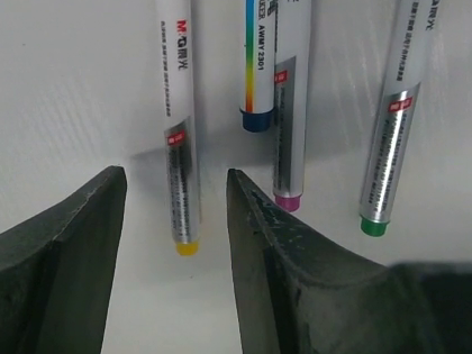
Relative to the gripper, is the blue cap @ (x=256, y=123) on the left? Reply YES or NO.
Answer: NO
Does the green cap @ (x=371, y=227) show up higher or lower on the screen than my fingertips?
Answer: The green cap @ (x=371, y=227) is lower in the photo.
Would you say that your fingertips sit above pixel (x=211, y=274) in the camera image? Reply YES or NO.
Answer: YES.
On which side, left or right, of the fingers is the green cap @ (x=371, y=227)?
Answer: My answer: right.
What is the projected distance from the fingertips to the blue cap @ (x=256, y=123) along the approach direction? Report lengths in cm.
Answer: Something like 1.0 cm.
